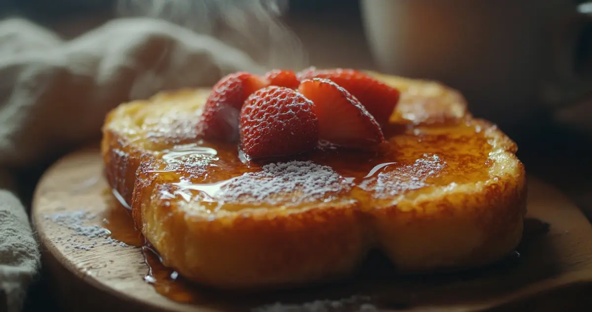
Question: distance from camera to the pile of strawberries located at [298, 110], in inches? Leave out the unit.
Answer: 10.6

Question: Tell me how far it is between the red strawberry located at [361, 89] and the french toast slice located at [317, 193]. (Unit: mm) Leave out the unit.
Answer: 58

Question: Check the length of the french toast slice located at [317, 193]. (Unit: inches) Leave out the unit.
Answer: 4.7

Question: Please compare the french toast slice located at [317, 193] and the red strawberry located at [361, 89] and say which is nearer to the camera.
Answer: french toast slice

